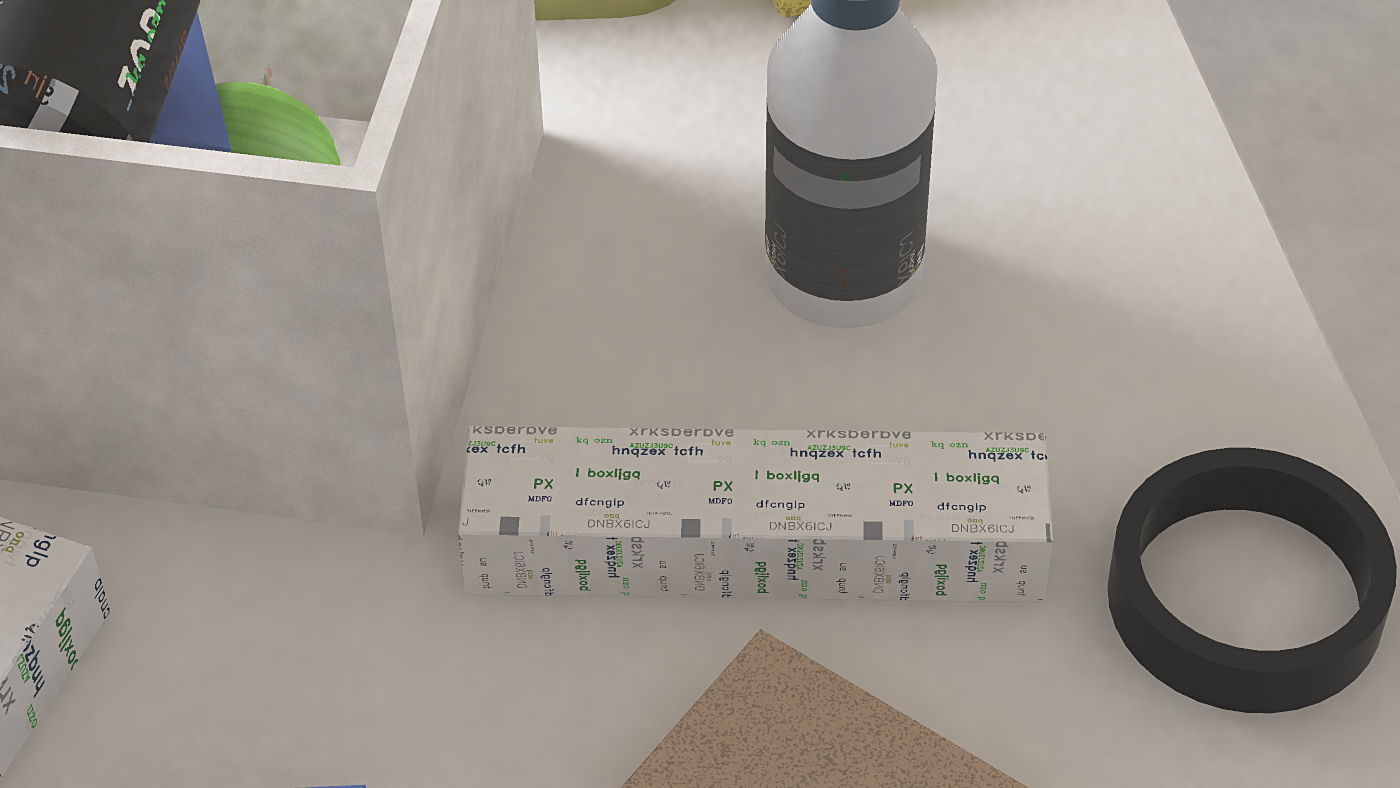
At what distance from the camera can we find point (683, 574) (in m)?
0.951

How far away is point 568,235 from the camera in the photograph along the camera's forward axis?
107.1cm

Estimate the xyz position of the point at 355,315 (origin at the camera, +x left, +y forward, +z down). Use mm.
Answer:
(108, 896, -25)

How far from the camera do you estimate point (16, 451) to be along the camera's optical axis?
98.3cm

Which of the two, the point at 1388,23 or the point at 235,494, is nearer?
the point at 235,494

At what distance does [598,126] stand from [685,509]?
221 mm

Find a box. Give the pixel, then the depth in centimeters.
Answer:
[756,513], 94.1 centimeters

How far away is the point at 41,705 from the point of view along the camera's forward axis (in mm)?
930

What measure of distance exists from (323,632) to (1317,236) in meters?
1.263

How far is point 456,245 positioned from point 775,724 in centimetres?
20.3

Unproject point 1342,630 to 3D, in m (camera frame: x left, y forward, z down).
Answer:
(-0.208, 0.921, 0.077)

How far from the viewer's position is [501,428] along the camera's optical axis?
96.5 cm

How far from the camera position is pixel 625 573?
0.952 meters

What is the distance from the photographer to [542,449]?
95.9cm

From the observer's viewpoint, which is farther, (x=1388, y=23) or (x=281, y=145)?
(x=1388, y=23)

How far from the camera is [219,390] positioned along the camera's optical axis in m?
0.937

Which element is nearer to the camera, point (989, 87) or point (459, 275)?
point (459, 275)

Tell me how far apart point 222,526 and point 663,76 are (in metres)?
0.269
